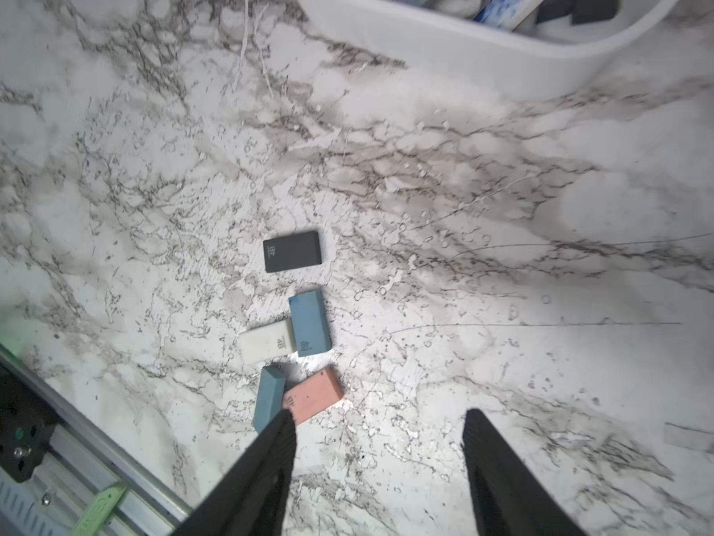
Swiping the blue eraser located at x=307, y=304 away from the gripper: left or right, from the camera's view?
left
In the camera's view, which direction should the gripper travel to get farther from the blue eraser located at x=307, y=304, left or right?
right
